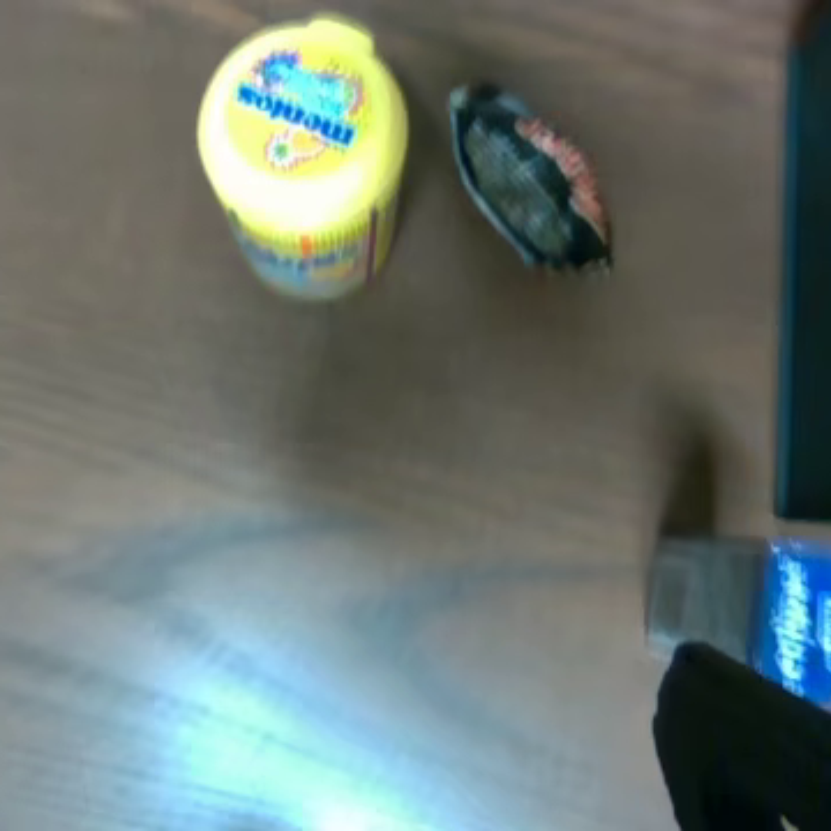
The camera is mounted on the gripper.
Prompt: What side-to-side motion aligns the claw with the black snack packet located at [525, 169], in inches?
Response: right by 3.1 in

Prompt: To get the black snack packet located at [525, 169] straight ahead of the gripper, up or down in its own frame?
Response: up

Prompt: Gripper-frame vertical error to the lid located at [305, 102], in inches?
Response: up by 2.4 in

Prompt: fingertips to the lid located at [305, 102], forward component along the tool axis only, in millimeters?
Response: 138 mm

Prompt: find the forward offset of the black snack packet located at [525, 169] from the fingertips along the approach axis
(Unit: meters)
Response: 0.209 m

